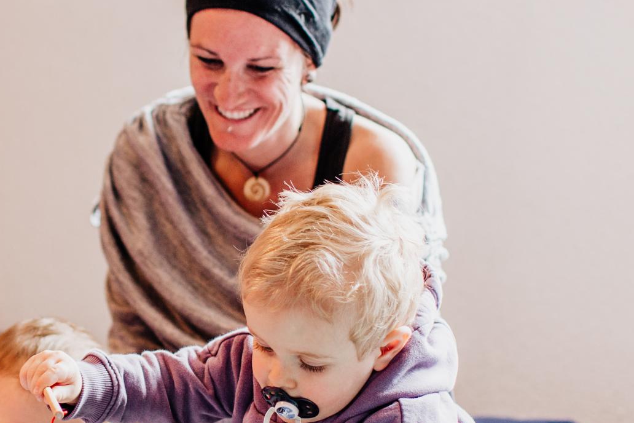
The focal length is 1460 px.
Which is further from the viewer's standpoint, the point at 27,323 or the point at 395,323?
the point at 27,323

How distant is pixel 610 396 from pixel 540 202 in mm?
332

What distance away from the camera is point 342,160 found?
185 centimetres

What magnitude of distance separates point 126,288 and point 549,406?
833 mm

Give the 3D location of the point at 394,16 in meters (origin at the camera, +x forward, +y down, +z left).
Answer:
(2.59, -0.34, -0.13)

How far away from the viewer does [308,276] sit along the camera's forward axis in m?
1.25

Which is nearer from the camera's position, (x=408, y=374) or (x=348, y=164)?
(x=408, y=374)

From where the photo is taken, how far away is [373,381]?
132 centimetres

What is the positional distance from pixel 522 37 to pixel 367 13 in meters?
0.30

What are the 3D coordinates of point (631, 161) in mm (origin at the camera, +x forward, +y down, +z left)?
(2364, -78, -493)

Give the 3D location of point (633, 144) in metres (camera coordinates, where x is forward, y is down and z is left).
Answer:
(2.36, -0.10, -0.50)

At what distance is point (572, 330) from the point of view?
7.89 ft

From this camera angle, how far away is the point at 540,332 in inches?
95.8

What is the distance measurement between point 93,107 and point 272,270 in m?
1.77

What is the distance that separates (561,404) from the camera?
7.91 ft

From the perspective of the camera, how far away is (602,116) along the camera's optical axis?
2.39m

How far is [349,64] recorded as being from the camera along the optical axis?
263cm

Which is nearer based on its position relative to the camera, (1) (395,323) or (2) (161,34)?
(1) (395,323)

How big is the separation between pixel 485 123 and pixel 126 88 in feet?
2.60

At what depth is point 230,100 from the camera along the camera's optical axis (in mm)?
1766

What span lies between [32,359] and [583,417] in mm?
1298

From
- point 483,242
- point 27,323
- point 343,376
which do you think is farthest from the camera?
point 483,242

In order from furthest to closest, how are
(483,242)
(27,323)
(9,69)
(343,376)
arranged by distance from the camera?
1. (9,69)
2. (483,242)
3. (27,323)
4. (343,376)
